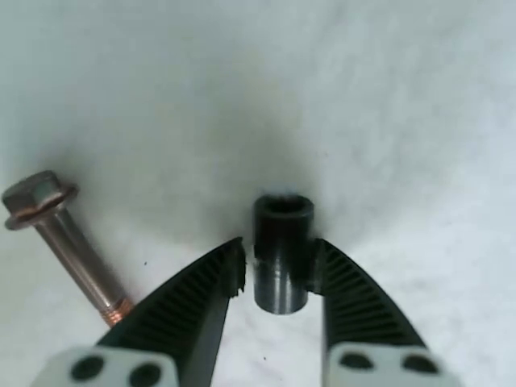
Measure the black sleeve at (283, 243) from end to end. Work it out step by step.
Physical span ≈ 3.7 cm
Edge pixels: (282, 195), (285, 314)
Span in the image = √((285 - 282)² + (314 - 195)²) = 119 px
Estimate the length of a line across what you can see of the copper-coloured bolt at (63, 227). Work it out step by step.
Physical span ≈ 4.3 cm
Edge pixels: (17, 183), (118, 280)
Span in the image = √((118 - 17)² + (280 - 183)²) = 140 px
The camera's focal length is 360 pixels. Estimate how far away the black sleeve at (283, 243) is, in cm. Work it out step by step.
Distance from the camera = focal length · physical span / span in the image = 360 · 3.7 / 119 = 11.2 cm
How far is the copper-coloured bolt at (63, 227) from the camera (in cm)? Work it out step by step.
Distance from the camera = focal length · physical span / span in the image = 360 · 4.3 / 140 = 11.1 cm
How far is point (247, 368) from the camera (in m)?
0.14
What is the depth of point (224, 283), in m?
0.11
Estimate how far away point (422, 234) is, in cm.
12.1
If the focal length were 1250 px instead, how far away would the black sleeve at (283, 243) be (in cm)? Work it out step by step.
Distance from the camera = focal length · physical span / span in the image = 1250 · 3.7 / 119 = 38.9 cm
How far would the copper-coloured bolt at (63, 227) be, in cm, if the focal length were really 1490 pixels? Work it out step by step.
Distance from the camera = focal length · physical span / span in the image = 1490 · 4.3 / 140 = 45.8 cm
